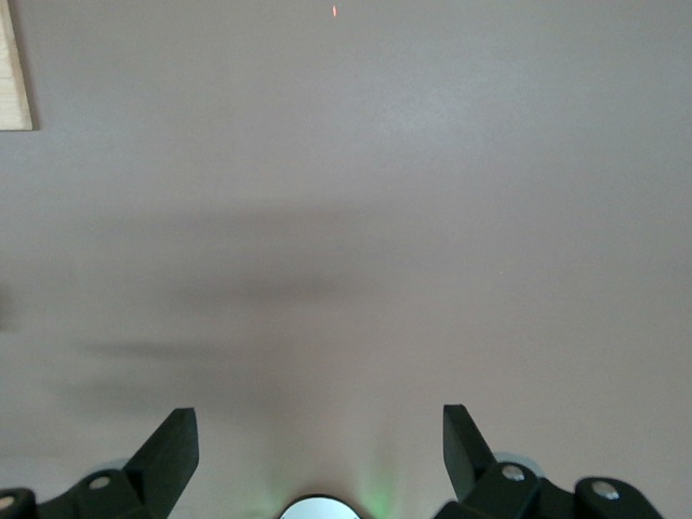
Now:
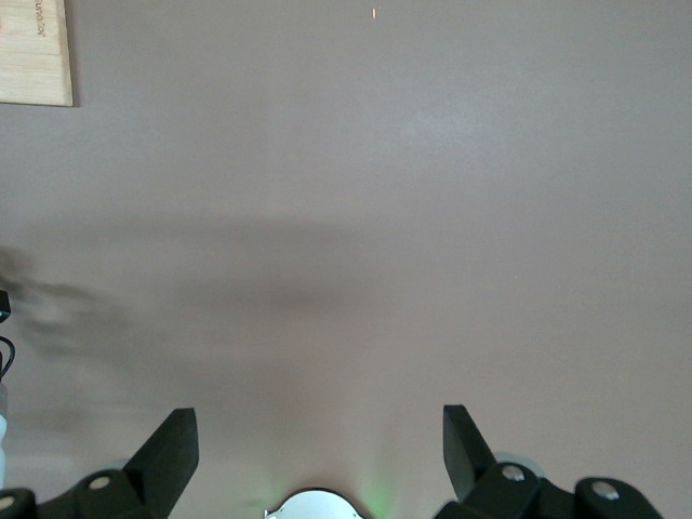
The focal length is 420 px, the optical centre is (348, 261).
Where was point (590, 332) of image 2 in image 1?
[581, 322]
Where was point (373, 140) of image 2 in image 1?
[344, 142]
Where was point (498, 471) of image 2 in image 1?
on the gripper
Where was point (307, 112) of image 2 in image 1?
[274, 119]
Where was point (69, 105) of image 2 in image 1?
[29, 129]
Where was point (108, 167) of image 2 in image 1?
[76, 189]
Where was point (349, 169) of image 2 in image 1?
[322, 174]
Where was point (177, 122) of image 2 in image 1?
[142, 139]
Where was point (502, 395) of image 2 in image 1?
[495, 391]
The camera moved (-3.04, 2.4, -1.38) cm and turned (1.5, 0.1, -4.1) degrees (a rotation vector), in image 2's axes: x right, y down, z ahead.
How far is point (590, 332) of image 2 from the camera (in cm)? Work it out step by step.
Same point in image 1: (581, 322)
Lens distortion: small
With the camera's turn undone = (581, 322) rotated by (-1.5, -0.1, 4.1) degrees = (576, 350)
Parallax in y = 350 - 332 = 18 px
Pixels from centre = 350 - 261 = 89 px
Depth = (focal length * move down - pixels from centre * move ahead) / parallax = (420 * 2.4 - 89 * (-1.38)) / 18 = (1008 - (-122.82)) / 18 = 1130.82 / 18 = 62.8 cm
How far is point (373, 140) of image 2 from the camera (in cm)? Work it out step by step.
Same point in image 1: (344, 142)
Lens distortion: small
With the camera's turn undone = (344, 142) rotated by (-1.5, -0.1, 4.1) degrees = (351, 154)
Parallax in x = 351 - 373 = -22 px
Pixels from centre = 351 - 348 = 3 px
Depth = (focal length * move right - pixels from centre * move ahead) / parallax = (420 * (-3.04) - 3 * (-1.38)) / (-22) = (-1276.8 - (-4.14)) / (-22) = -1272.66 / (-22) = 57.8 cm
